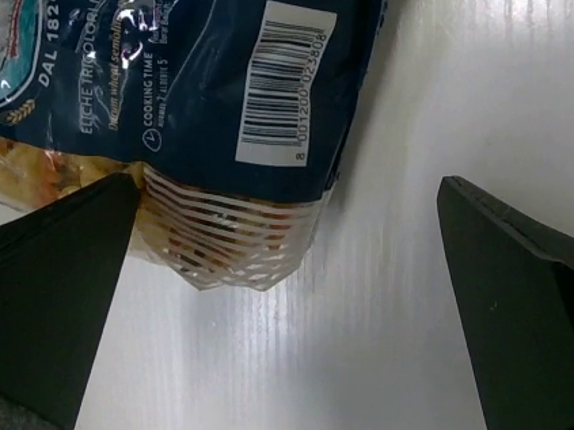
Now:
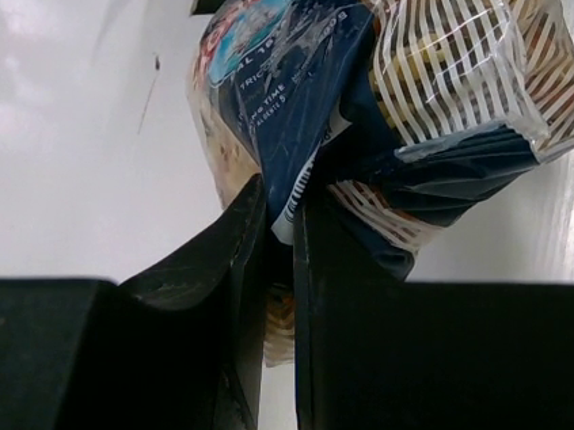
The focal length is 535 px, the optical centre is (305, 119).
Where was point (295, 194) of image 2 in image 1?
on the gripper
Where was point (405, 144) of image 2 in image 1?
moved
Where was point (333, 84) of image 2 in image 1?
moved
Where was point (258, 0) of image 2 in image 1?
moved
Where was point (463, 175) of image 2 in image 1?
moved
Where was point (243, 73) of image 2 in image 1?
moved
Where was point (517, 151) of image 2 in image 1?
moved
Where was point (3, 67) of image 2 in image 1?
out of view
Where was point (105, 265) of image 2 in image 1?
out of view
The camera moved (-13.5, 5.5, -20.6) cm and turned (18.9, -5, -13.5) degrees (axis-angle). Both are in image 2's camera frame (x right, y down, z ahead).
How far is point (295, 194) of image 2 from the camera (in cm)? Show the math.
Same point in image 1: it moves with the camera, so can't triangulate
Estimated depth ≈ 11.8 cm
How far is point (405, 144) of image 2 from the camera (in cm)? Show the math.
Same point in image 1: it moved, so can't triangulate
Estimated depth ≈ 12.2 cm
